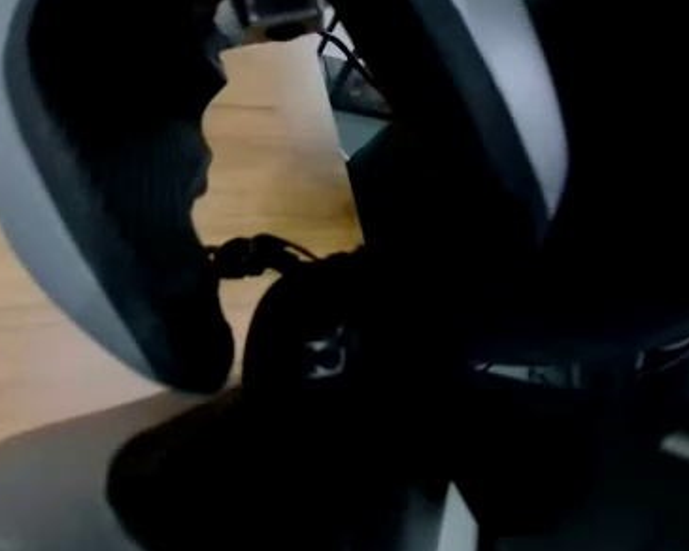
What distance is pixel (x=233, y=151) from the camera at?
31.6cm or so.
Checking: how far is pixel (x=284, y=202) from my camera right now?
Depth: 33.5cm.
For this image, determine the depth of pixel (x=323, y=170).
Close to 36.5cm.
What's the camera depth reading for pixel (x=274, y=99)?
It's roughly 35.5cm from the lens.
What is the depth value of pixel (x=214, y=119)?
It's 31.0cm away.
What is the direct line distance between pixel (x=225, y=129) and pixel (x=284, y=202)?
Approximately 12.4cm.
Measure pixel (x=274, y=99) to pixel (x=244, y=61), straight line.
About 8.7cm apart.
From this vantage point, how far off is pixel (x=244, y=61)?
It's 34.5cm away.
